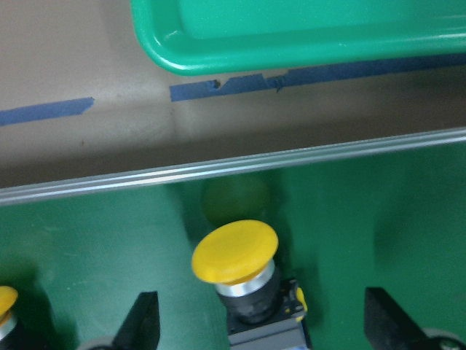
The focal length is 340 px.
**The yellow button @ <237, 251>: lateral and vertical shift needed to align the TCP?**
1.1 centimetres left; 2.4 centimetres up

